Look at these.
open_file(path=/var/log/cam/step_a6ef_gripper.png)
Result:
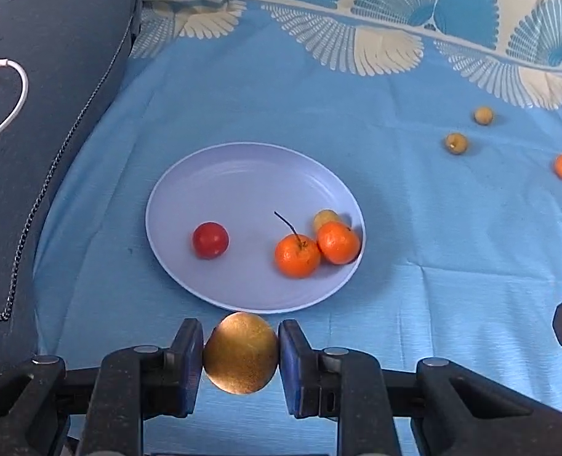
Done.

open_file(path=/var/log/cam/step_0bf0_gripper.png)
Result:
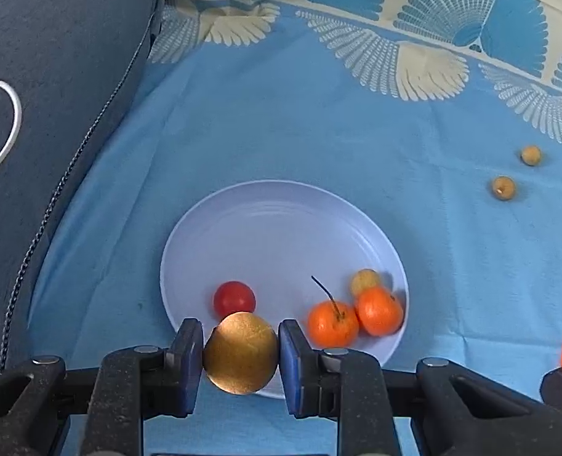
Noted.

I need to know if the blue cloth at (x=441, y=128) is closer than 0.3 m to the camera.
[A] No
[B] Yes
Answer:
[A]
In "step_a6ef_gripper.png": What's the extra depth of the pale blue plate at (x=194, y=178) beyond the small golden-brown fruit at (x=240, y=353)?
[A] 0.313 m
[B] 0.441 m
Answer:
[A]
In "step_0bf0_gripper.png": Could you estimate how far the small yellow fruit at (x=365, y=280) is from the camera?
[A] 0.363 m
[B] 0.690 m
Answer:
[A]
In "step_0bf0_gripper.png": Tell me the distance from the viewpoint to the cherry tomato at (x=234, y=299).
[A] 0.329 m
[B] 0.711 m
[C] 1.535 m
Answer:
[A]
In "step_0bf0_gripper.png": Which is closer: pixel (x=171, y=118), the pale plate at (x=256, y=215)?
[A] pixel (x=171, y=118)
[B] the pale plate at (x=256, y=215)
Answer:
[B]
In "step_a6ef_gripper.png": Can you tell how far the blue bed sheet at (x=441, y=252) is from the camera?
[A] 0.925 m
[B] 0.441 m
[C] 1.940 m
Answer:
[B]
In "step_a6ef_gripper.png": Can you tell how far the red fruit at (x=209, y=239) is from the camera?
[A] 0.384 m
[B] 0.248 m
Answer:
[A]
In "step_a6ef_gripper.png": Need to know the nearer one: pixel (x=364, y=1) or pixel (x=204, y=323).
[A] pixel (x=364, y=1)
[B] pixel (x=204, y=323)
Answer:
[B]
